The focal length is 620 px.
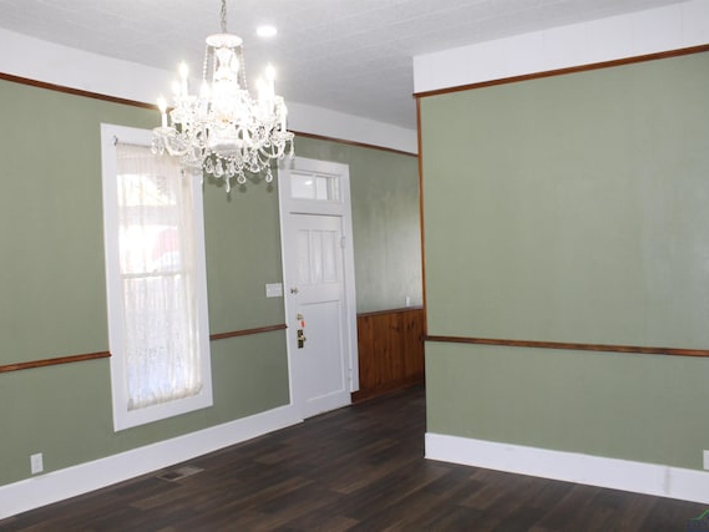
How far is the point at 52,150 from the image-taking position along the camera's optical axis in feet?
12.9

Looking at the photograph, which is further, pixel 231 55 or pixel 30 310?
pixel 30 310

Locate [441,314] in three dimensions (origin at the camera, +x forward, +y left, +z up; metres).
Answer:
(4.51, -0.63, -0.35)

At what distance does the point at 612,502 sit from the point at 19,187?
3978 mm

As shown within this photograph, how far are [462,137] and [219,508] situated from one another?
9.52ft

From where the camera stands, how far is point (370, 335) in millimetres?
6488

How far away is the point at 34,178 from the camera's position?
382cm

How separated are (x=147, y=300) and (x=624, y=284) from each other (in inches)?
125

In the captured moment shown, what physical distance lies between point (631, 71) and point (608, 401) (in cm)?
203

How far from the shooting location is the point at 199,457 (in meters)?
4.65

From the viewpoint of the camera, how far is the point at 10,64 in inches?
146

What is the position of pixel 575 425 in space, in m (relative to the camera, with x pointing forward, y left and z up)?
(4.02, -1.41, -1.02)

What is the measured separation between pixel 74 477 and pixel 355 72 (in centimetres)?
343

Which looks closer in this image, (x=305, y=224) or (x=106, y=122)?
(x=106, y=122)

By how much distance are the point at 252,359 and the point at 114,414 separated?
51.2 inches

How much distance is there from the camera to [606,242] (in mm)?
3913

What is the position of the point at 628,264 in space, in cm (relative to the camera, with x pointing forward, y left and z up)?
(384, -168, 1)

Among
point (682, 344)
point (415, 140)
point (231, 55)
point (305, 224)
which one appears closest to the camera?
point (231, 55)

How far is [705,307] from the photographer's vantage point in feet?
11.9

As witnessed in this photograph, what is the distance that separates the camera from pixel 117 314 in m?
4.21

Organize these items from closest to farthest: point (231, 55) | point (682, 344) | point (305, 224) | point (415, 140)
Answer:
point (231, 55) < point (682, 344) < point (305, 224) < point (415, 140)

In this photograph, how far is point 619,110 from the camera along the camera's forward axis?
385 cm

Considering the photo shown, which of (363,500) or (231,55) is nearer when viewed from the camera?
(231,55)
